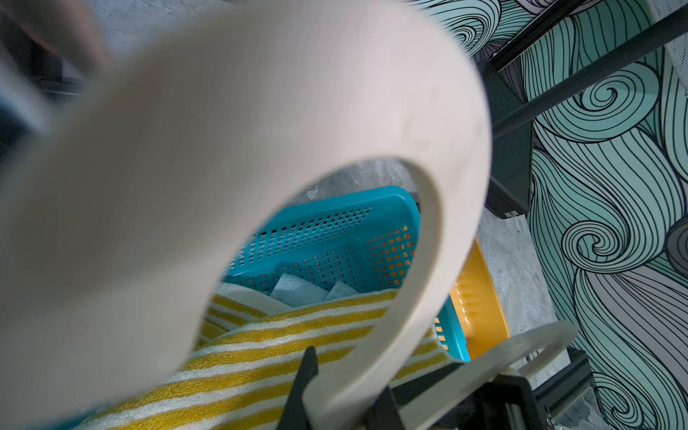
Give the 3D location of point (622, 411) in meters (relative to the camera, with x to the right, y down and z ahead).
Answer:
(0.629, 0.398, 0.533)

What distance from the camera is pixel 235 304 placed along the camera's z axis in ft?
0.895

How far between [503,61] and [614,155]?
0.350m

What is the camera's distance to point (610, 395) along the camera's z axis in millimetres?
548

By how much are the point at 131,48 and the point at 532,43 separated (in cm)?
84.8

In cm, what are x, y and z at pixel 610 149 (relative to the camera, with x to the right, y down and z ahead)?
(57.9, -14.2, 51.5)

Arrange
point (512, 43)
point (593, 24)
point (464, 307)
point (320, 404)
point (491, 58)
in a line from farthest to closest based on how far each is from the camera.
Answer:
point (491, 58)
point (512, 43)
point (593, 24)
point (464, 307)
point (320, 404)

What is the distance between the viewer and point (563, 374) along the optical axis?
0.525 m

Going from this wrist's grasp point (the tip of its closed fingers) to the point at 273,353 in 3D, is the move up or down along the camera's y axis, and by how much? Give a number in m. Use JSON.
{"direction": "down", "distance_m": 0.067}

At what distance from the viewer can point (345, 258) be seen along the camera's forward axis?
1.211 feet

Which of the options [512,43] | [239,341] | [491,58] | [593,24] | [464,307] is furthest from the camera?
[491,58]

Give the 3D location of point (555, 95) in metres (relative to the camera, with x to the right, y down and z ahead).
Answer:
(0.275, -0.148, 0.306)

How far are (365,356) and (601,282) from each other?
2.488ft

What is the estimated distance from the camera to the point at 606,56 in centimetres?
26.7

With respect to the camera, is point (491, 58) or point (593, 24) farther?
point (491, 58)

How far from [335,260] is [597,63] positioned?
0.382 meters

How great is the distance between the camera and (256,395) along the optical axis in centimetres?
20.4

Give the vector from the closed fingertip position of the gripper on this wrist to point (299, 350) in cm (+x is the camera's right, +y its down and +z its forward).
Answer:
(-4.0, 7.0, 14.1)

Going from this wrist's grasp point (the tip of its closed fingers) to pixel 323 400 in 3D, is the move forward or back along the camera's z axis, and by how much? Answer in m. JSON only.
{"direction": "back", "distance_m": 0.028}

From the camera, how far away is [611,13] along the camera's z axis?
0.501 metres

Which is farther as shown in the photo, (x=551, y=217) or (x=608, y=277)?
(x=551, y=217)

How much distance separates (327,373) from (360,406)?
0.59 inches

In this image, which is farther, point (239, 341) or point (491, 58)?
point (491, 58)

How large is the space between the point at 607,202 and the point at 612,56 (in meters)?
0.412

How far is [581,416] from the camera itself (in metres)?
0.508

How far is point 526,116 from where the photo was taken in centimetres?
33.6

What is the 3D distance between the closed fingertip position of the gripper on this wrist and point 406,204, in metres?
0.240
